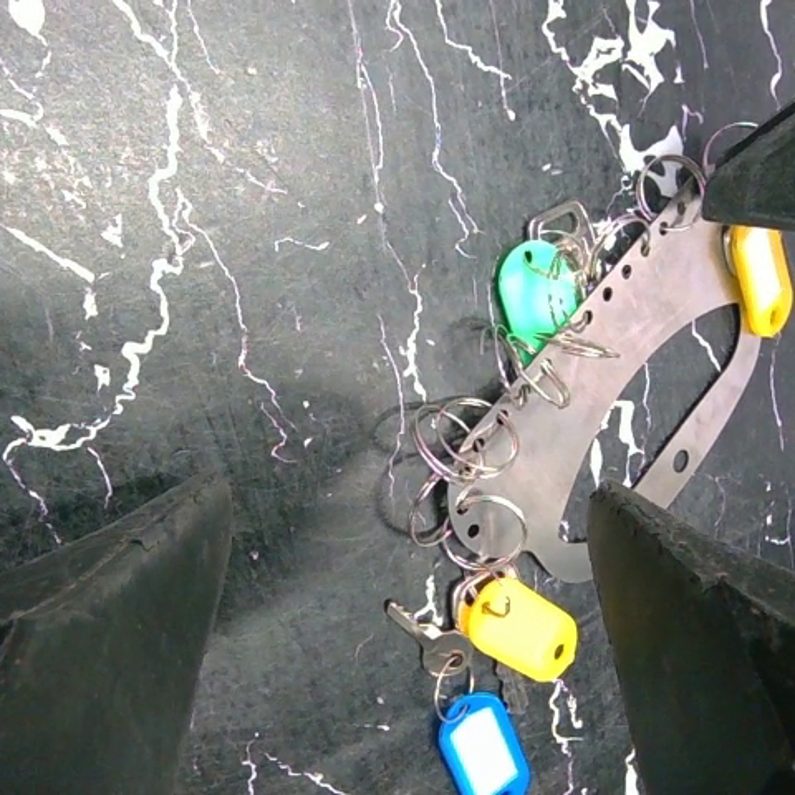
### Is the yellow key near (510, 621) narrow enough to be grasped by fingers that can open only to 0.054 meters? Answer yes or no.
yes

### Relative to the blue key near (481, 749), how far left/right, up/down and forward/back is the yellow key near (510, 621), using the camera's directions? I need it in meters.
right 0.008 meters / up 0.038 meters / back 0.002 meters

